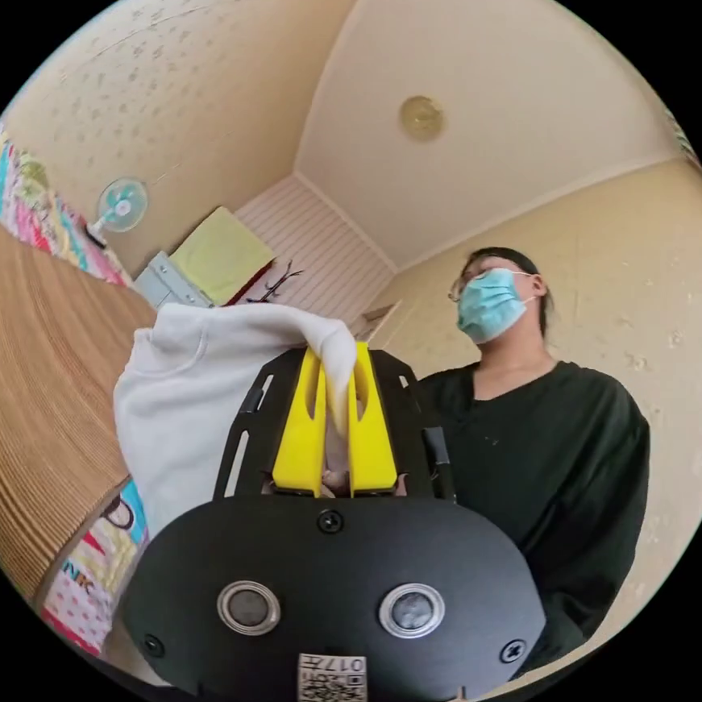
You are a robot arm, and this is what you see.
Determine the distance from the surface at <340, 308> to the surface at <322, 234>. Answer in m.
1.18 m.
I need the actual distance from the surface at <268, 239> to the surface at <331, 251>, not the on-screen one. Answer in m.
0.95 m.
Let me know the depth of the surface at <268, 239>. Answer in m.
2.86 m.
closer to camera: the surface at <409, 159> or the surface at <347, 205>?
The surface at <409, 159>.
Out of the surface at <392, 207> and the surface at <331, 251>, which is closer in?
The surface at <392, 207>.
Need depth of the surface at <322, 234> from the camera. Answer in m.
3.16 m.
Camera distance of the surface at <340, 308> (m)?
3.29 m.
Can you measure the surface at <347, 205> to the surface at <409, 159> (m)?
1.34 m.
